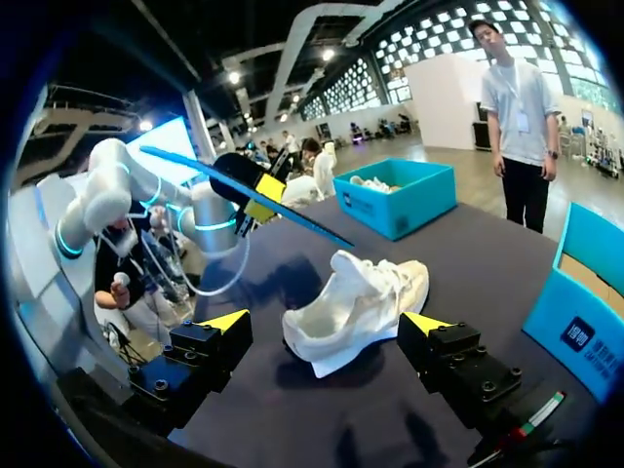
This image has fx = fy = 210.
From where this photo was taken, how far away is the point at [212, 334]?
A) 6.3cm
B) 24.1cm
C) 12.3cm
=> A
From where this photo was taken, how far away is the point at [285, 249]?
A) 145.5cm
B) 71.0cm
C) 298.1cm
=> B
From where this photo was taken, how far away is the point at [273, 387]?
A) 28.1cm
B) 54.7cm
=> A
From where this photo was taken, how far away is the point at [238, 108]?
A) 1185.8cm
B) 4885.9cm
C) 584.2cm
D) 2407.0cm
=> C
